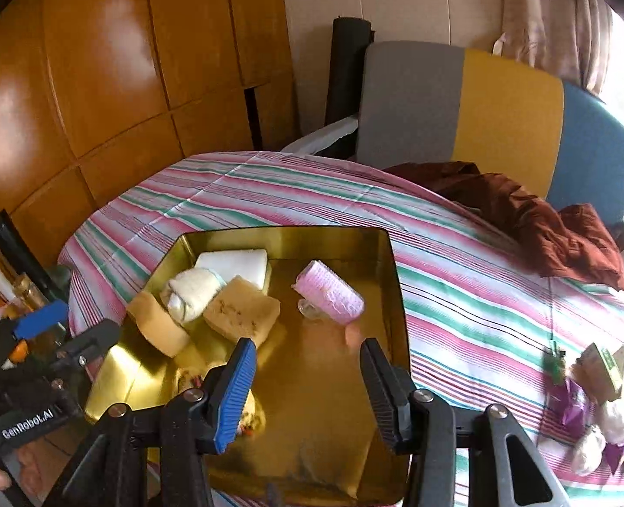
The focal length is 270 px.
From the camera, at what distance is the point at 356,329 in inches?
10.42

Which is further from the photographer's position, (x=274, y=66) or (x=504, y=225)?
(x=274, y=66)

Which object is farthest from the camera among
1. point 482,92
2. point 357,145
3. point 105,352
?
point 357,145

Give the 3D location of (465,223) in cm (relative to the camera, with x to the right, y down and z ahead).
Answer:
(25.1, -5.3, 38.4)

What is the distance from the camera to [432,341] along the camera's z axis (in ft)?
0.793

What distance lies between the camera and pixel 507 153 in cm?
66.5

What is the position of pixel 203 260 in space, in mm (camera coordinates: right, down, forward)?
(-145, 8, 338)

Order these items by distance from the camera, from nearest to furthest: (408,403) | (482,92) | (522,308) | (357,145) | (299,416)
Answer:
(408,403) → (299,416) → (522,308) → (482,92) → (357,145)

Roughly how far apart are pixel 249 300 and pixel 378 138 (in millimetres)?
888

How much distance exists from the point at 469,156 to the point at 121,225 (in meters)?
1.039

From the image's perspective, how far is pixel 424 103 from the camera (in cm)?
77.1

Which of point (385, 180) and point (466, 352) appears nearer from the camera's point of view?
point (466, 352)

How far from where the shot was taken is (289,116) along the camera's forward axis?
4.309 feet

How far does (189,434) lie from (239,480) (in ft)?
0.560

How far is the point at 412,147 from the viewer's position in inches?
34.24

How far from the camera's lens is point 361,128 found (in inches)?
37.61

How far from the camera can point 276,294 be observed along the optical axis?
30.9 centimetres

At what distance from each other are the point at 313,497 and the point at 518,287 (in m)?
0.344

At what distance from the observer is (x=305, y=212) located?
43.0cm

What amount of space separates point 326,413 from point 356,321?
10.2cm

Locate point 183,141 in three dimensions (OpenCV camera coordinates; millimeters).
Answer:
(-485, -438, 869)

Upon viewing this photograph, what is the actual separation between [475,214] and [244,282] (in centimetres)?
37.9

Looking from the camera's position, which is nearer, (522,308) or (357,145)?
(522,308)
